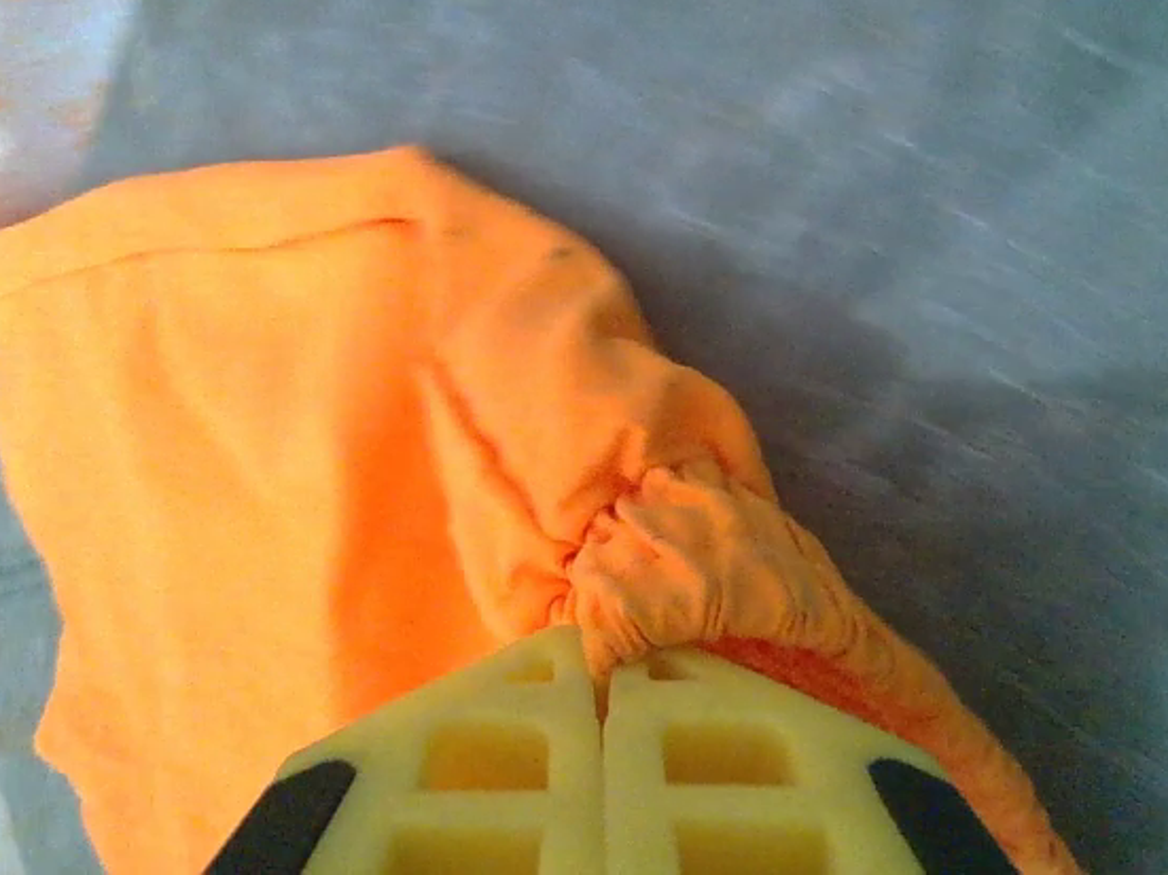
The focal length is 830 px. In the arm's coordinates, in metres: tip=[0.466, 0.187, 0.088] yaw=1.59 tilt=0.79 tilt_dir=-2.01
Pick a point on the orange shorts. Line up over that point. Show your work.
Orange shorts: at (280, 494)
Spot straight below the gripper: (867, 527)
Gap right in the picture ≈ -0.164 m
Gap up in the picture ≈ -0.023 m, after correcting for the viewing angle (in raw pixels, the point is above the landing spot)
Picture right, in the arm's axes = (cos(yaw), sin(yaw)) = (cos(1.59), sin(1.59)) = (-0.019, 1.000)
Picture up, in the arm's axes = (-sin(yaw), cos(yaw)) = (-1.000, -0.019)
Move = gap right × picture right + gap up × picture up = -0.164 × (-0.019, 1.000) + (-0.023) × (-1.000, -0.019) = (0.026, -0.164) m
Target = tip + move = (0.466, 0.187) + (0.026, -0.164) = (0.492, 0.023) m
Distance to move = √(0.026² + (-0.164)²) = 0.166 m
Already lined up (within 0.02 m)? 0.166 ≥ 0.02, so no
